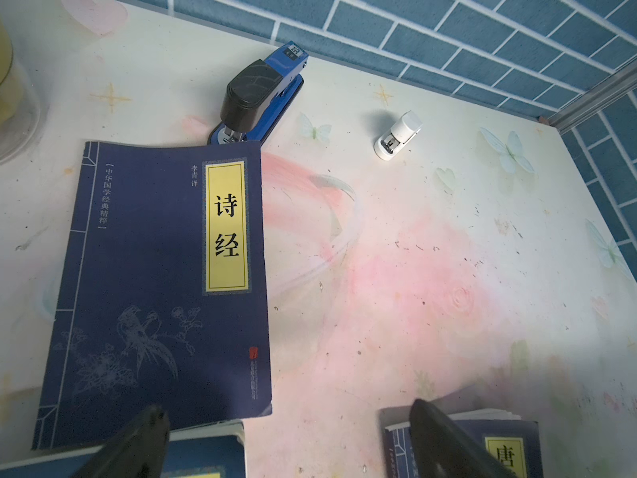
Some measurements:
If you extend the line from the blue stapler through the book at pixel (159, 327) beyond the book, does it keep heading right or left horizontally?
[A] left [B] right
A
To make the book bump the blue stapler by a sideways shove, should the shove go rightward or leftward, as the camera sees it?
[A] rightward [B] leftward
A
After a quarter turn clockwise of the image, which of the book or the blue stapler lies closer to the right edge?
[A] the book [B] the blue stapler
B
